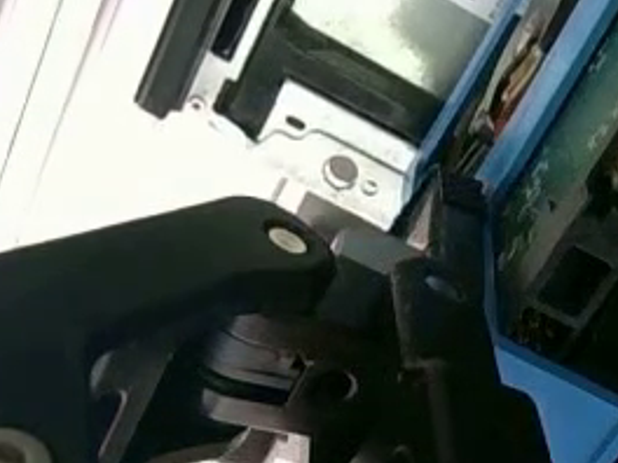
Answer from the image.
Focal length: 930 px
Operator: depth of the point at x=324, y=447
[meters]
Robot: Somewhere near 0.109 meters.
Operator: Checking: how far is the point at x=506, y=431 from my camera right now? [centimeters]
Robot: Looks like 8.8 centimeters.
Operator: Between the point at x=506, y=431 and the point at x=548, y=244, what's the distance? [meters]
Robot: approx 0.043 meters
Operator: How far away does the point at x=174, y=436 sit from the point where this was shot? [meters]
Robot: Estimated at 0.105 meters.
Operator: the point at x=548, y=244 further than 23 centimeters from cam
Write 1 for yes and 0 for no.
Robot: 0
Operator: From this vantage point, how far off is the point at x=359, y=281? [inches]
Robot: Roughly 4.7 inches.
